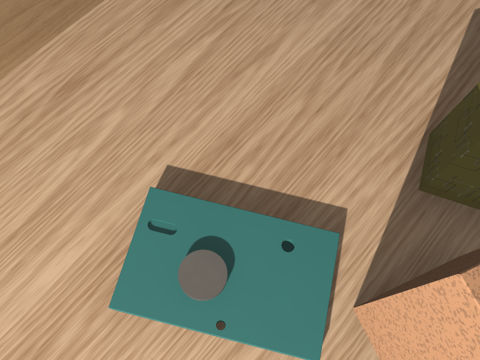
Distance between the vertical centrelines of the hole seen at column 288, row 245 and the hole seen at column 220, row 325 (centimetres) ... 10
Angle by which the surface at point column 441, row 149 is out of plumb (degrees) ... 0
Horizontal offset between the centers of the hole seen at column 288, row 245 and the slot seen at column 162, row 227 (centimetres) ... 12
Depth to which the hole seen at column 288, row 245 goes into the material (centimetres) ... 1
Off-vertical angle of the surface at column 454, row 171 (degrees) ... 0
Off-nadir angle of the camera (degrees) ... 22
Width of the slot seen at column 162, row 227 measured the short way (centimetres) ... 1
